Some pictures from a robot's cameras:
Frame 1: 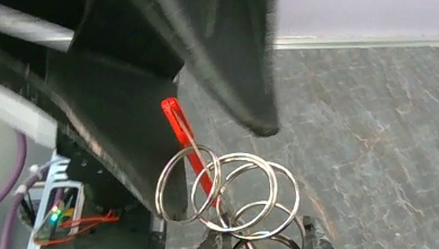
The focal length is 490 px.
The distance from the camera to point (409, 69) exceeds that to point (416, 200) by 14 cm.
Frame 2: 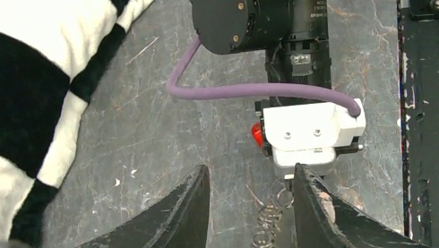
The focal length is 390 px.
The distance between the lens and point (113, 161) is 54 cm.
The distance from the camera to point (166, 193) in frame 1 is 20 cm.
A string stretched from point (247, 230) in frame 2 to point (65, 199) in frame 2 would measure 26 cm.
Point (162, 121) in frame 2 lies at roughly 55 cm from the camera.
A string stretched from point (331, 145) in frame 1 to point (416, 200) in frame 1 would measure 11 cm.
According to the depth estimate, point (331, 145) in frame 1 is 54 cm from the camera.
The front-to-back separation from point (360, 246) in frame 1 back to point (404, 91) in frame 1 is 14 cm.
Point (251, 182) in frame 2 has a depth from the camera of 45 cm.
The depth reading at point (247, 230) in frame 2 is 42 cm.
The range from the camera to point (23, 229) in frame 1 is 49 cm.
